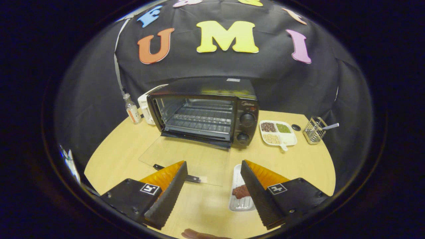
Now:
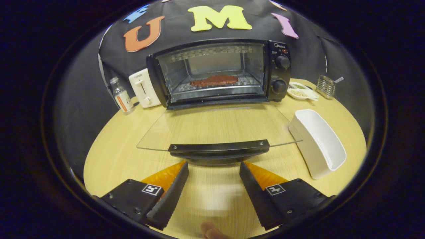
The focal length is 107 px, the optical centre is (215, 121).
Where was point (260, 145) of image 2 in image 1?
[191, 180]
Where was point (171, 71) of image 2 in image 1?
[167, 105]
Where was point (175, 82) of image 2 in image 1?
[171, 112]
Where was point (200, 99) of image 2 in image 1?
[183, 134]
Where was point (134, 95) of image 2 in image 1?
hidden
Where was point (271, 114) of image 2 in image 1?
[229, 157]
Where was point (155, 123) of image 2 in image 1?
[153, 143]
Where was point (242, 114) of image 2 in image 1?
[208, 152]
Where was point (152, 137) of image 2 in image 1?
[148, 152]
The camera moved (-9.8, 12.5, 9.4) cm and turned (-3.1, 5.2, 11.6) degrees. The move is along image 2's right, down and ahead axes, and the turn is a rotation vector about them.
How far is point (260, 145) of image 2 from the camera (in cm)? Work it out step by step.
In image 1: (191, 180)
Lens distortion: too large to triangulate
Depth by eye ~ 12.0 cm
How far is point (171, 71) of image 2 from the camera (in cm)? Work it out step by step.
In image 1: (167, 105)
Lens distortion: too large to triangulate
Depth by eye ~ 26.2 cm
